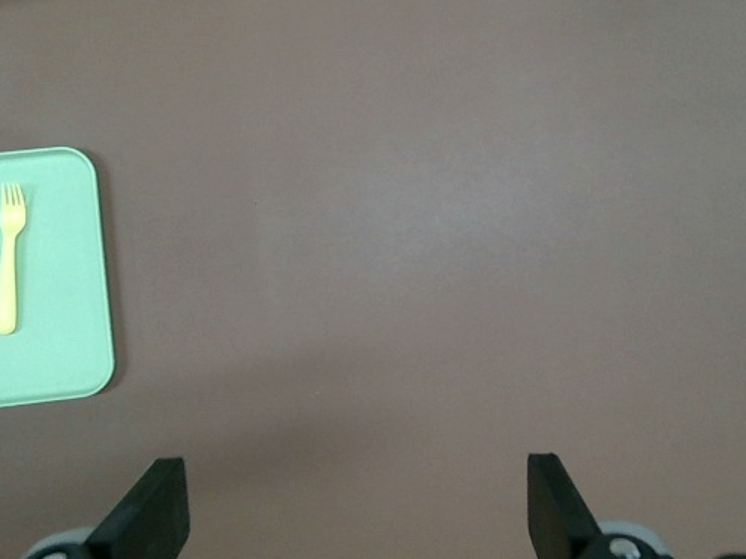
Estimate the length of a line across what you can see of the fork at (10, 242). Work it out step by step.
True size ≈ 15.8 cm
Edges: (6, 333), (14, 183)
Apparent size = √((14 − 6)² + (333 − 183)²) = 150 px
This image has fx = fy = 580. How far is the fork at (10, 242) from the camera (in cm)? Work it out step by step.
Depth = focal length × true size / apparent size = 580 × 15.8 / 150 = 61.1 cm
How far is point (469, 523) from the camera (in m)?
0.628
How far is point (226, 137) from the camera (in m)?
0.631
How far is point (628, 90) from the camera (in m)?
0.660
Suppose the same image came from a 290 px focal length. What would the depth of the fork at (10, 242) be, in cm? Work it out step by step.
Depth = focal length × true size / apparent size = 290 × 15.8 / 150 = 30.5 cm
